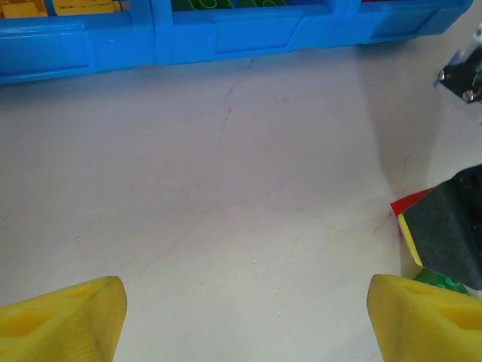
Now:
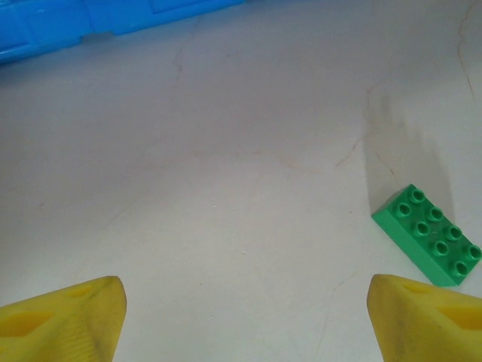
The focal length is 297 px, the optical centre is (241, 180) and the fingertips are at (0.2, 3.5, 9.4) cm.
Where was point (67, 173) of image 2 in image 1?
[107, 206]
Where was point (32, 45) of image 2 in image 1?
[91, 68]
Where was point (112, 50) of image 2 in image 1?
[164, 80]
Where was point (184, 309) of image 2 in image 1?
out of view
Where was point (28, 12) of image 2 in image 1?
[100, 38]
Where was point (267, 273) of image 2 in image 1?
[300, 338]
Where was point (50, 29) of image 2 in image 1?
[114, 56]
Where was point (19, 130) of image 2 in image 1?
[61, 151]
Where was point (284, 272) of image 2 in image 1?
[316, 339]
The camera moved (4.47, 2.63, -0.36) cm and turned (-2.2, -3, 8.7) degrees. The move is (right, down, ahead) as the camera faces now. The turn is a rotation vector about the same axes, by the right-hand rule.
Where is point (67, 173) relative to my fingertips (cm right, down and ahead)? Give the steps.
Match in image 1: (107, 206)
Lens distortion: small
Without the rotation = (107, 206) rotated by (2.2, 3, -8.7) degrees = (130, 212)
Disparity in x = 130 - 67 = 63 px
Pixels from centre = 130 - 241 = -111 px
Depth = (focal length * move right - pixels from centre * move ahead) / disparity = (297 * 4.47 - (-111) * (-0.36)) / 63 = (1327.59 - 39.96) / 63 = 1287.63 / 63 = 20.4 cm
Right of the camera = (x - centre x) * depth / focal length = (67 - 241) * 20.4 / 297 = -12.0 cm
Down from the camera = (y - centre y) * depth / focal length = (173 - 180) * 20.4 / 297 = -0.5 cm
From the fingertips = (right, down, depth) - fingertips = (-12.0, -0.5, 20.4) - (0.2, 3.5, 9.4) = (-12.2, -4.0, 11.0) cm
Would closing now pinch that exact spot? no
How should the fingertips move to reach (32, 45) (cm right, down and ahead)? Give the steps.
Match in image 1: (91, 68)
Lens distortion: small
Without the rotation = (91, 68) rotated by (2.2, 3, -8.7) degrees = (92, 81)
Disparity in x = 92 - 32 = 60 px
Pixels from centre = 92 - 241 = -149 px
Depth = (focal length * move right - pixels from centre * move ahead) / disparity = (297 * 4.47 - (-149) * (-0.36)) / 60 = (1327.59 - 53.64) / 60 = 1273.95 / 60 = 21.2 cm
Right of the camera ~ -15.1 cm
Down from the camera ~ -9.8 cm
From the fingertips = (right, down, depth) - fingertips = (-15.1, -9.8, 21.2) - (0.2, 3.5, 9.4) = (-15.3, -13.3, 11.8) cm
Would closing now pinch that exact spot? no
